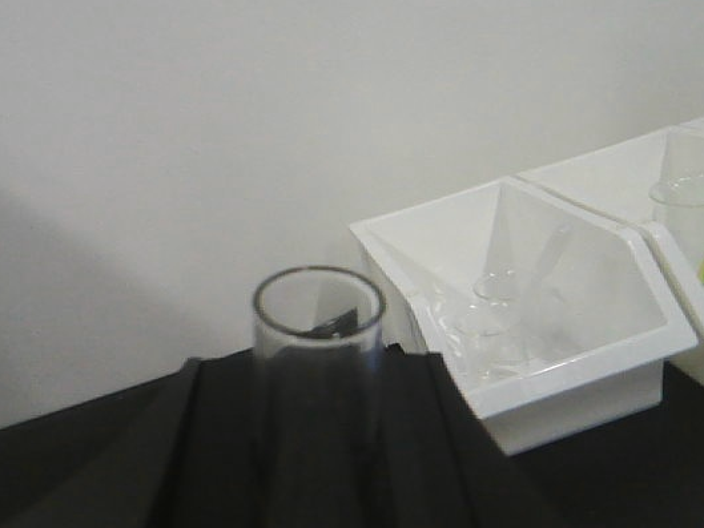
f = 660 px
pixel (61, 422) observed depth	62.4 centimetres
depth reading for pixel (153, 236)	60.5 centimetres
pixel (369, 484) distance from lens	8.4 centimetres
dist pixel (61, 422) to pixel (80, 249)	16.9 centimetres
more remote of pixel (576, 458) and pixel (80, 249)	Pixel (80, 249)
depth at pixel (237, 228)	62.0 centimetres
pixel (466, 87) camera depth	62.5 centimetres
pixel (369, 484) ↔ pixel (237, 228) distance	55.1 centimetres
